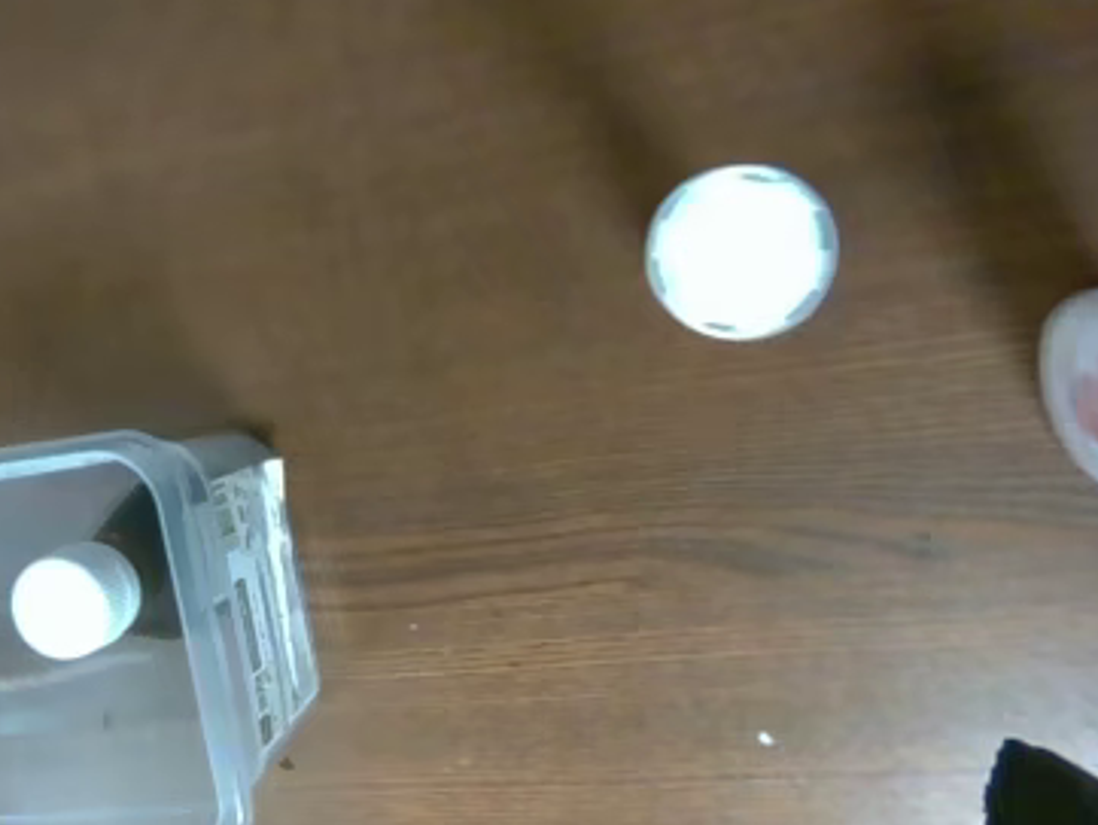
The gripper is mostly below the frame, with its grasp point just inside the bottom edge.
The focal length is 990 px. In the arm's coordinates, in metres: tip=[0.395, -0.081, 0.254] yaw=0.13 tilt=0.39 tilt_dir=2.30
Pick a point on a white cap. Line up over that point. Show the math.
White cap: at (74, 592)
Going straight down, the gripper lands at: (605, 477)
Gap right in the picture ≈ -0.136 m
Gap up in the picture ≈ -0.023 m
Picture right, in the arm's axes = (cos(yaw), sin(yaw)) = (cos(0.13), sin(0.13)) = (0.992, 0.130)
Picture up, in the arm's axes = (-sin(yaw), cos(yaw)) = (-0.130, 0.992)
Move = gap right · picture right + gap up · picture up = -0.136 · (0.992, 0.130) + (-0.023) · (-0.130, 0.992) = (-0.132, -0.040) m
New position = tip + move = (0.395, -0.081) + (-0.132, -0.040) = (0.263, -0.121) m
Length of the move = √((-0.132)² + (-0.040)²) = 0.138 m
Already lined up (within 0.02 m)? 0.138 ≥ 0.02, so no
